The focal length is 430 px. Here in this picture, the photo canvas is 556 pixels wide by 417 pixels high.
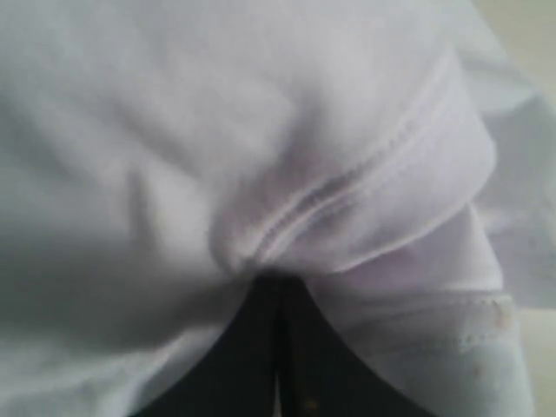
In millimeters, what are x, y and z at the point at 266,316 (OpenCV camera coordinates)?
(-2, 27, 93)

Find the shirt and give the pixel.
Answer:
(217, 129)

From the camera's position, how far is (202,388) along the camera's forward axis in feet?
0.221

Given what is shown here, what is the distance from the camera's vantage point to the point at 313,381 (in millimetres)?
70

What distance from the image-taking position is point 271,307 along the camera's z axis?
9.8 cm

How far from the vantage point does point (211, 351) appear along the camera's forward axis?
0.080 m

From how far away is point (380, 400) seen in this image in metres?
0.064

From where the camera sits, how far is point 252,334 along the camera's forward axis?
8.6 cm

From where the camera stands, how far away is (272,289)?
0.351ft

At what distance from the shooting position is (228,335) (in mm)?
86

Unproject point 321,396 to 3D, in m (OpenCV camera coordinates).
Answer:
(0.007, 0.031, 0.065)

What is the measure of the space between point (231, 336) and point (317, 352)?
0.057 feet
